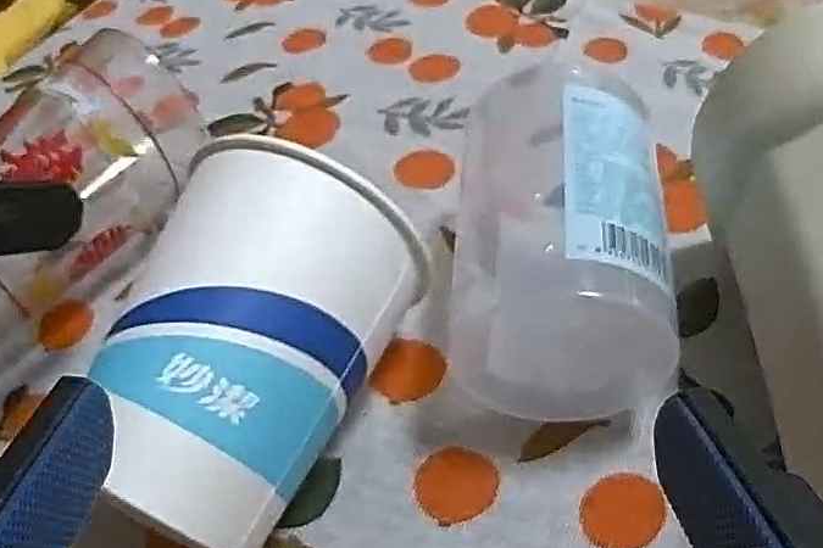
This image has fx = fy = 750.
If the camera pans right, does the white paper cup leave the frame earlier or later than whatever is at the centre right now? Earlier
If you swept your gaze across the photo from one side edge to the other, which edge, left or right, should you start from to reach the white paper cup as late as possible? Right
